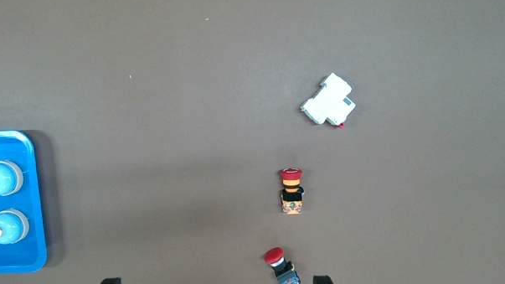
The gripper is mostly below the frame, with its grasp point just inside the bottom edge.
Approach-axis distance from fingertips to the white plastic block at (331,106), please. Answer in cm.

About 38.7 cm, forward only.

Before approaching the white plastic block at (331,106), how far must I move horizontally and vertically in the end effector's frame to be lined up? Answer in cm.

The gripper should go 16.7 cm to the right and 11.2 cm up.

